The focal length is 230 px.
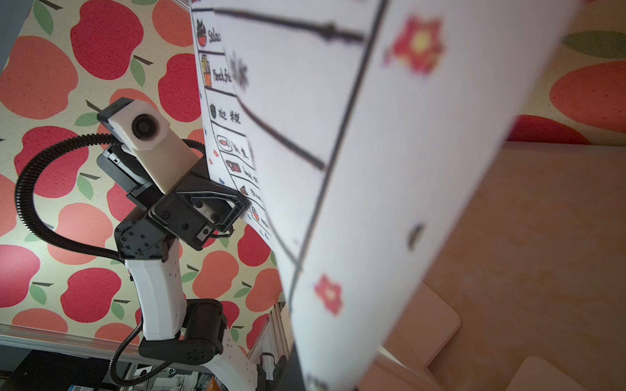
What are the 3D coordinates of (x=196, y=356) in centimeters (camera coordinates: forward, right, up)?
(40.2, -20.3, -26.1)

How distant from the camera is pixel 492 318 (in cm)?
33.4

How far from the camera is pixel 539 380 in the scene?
10.62 inches

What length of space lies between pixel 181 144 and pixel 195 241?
9.8 centimetres

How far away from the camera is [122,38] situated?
1.982 feet

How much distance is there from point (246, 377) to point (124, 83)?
79.4 centimetres

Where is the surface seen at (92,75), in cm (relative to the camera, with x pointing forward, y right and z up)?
(60.6, -60.3, 30.7)

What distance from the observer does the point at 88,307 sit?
75.2cm

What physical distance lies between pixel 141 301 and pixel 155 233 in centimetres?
12.6

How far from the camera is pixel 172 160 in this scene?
0.233 metres

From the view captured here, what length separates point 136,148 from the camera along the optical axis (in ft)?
0.624

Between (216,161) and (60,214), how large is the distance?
2.669 feet

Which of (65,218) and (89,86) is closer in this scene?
(89,86)

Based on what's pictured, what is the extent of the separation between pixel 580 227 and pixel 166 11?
98.1 centimetres

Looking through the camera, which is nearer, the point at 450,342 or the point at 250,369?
the point at 450,342

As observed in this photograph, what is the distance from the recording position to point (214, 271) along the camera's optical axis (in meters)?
0.839

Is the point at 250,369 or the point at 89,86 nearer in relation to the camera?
the point at 250,369

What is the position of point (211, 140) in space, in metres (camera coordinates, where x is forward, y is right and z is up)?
(0.175, -0.079, 0.041)

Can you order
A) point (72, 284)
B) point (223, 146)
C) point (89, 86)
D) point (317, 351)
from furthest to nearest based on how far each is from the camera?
point (72, 284) > point (89, 86) > point (223, 146) > point (317, 351)

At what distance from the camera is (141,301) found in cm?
33.7

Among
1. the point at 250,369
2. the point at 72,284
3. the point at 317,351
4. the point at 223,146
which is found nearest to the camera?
the point at 317,351

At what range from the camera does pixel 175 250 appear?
0.337 metres

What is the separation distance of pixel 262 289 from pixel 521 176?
2.855 ft
